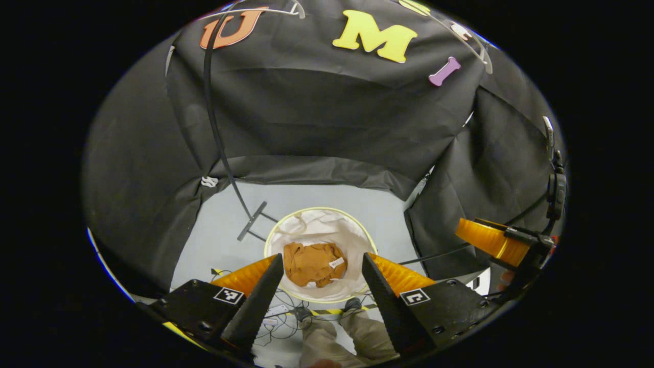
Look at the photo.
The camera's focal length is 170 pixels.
Q: The spot at (x=433, y=142) is how far from the camera, in cm? A rough figure will do. Answer in a sentence.
A: The depth of the spot at (x=433, y=142) is 86cm.
Q: Can you tell if the spot at (x=240, y=135) is more than 40cm away from the camera? Answer yes or no.
A: Yes
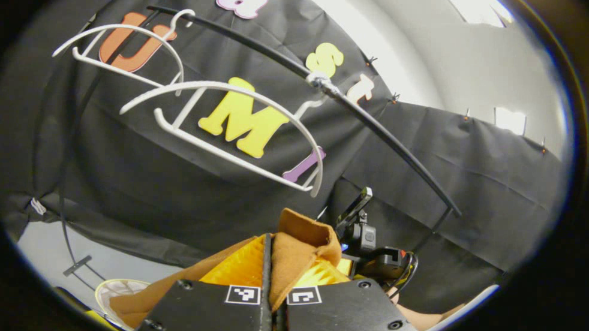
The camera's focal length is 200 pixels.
Q: The spot at (x=230, y=140) is how far from the camera, in cm? A rough figure will do. Answer in a sentence.
A: The depth of the spot at (x=230, y=140) is 73cm.
Q: Can you tell if the black rail at (x=373, y=124) is more than 20cm away from the camera? Answer yes or no.
A: Yes
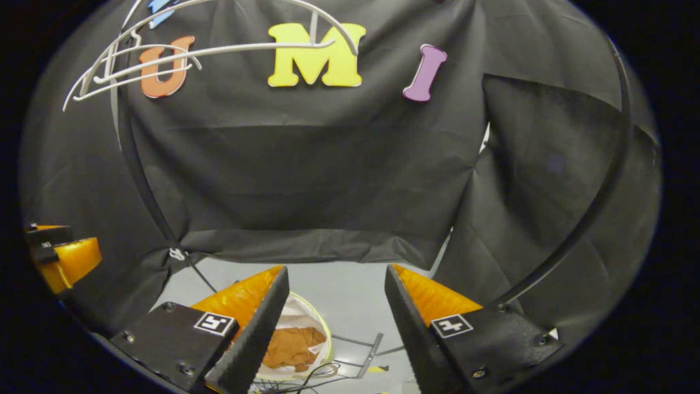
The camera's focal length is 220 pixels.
Q: The spot at (x=215, y=74) is how far from the camera, in cm? A rough figure will do. Answer in a sentence.
A: The depth of the spot at (x=215, y=74) is 54cm.
Q: Can you tell if the spot at (x=340, y=130) is more than 47cm away from the camera? Answer yes or no.
A: Yes
